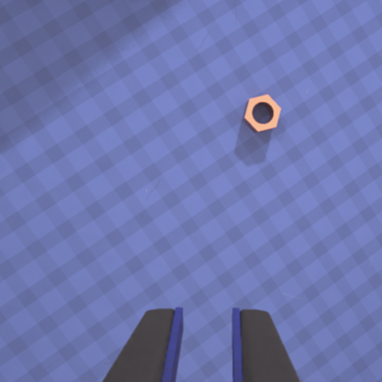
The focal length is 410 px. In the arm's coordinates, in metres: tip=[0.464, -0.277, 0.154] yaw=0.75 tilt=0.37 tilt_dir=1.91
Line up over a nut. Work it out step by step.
Nut: pixel (270, 108)
Where the gripper would land: (185, 251)
Gap right in the image ≈ 0.041 m
Gap up in the image ≈ 0.070 m
Image right, in the arm's axes = (cos(yaw), sin(yaw)) = (cos(0.75), sin(0.75)) = (0.732, 0.682)
Image up, in the arm's axes = (-sin(yaw), cos(yaw)) = (-0.682, 0.732)
Move = gap right × image right + gap up × image up = 0.041 × (0.732, 0.682) + 0.070 × (-0.682, 0.732) = (-0.018, 0.079) m
New position = tip + move = (0.464, -0.277) + (-0.018, 0.079) = (0.446, -0.198) m
Length of the move = √((-0.018)² + 0.079²) = 0.081 m
Lined up before moving (within 0.02 m)? 0.081 ≥ 0.02, so no
